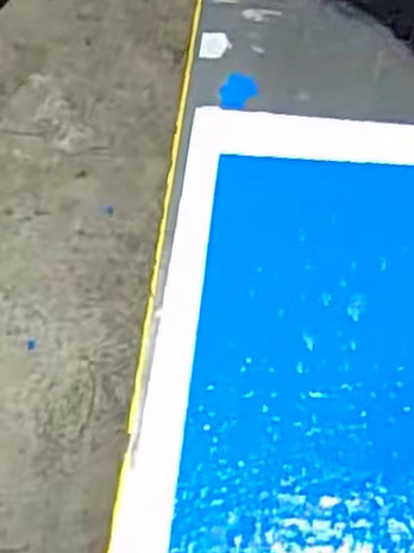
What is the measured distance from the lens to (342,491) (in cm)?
49.2

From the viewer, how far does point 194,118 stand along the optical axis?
621 mm

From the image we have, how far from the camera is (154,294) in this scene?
0.565 m

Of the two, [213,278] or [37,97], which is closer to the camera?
[213,278]

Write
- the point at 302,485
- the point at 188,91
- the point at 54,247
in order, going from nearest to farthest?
the point at 302,485 < the point at 188,91 < the point at 54,247

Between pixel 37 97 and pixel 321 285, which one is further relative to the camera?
pixel 37 97

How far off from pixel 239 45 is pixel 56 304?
32.02 inches

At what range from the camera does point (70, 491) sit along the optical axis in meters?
1.262

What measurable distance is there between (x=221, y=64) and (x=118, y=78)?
946mm

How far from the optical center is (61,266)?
4.659ft

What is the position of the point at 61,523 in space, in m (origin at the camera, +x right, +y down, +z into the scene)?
(-0.194, 0.329, 1.246)

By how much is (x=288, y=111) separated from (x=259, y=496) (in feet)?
0.874

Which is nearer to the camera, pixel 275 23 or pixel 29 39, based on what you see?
pixel 275 23

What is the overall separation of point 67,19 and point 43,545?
36.66 inches

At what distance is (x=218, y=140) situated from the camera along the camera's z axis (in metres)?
0.608

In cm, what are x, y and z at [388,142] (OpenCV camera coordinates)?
(12.4, -9.1, 60.1)

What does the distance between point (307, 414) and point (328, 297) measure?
7.4 centimetres

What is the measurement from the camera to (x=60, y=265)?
4.658 feet

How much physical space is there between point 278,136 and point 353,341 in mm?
160

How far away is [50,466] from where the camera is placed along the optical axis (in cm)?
128.2

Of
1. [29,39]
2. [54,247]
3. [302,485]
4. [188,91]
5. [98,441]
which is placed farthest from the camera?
[29,39]

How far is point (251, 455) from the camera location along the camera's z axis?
502 millimetres

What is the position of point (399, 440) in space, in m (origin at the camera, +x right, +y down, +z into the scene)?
(0.108, 0.091, 0.504)
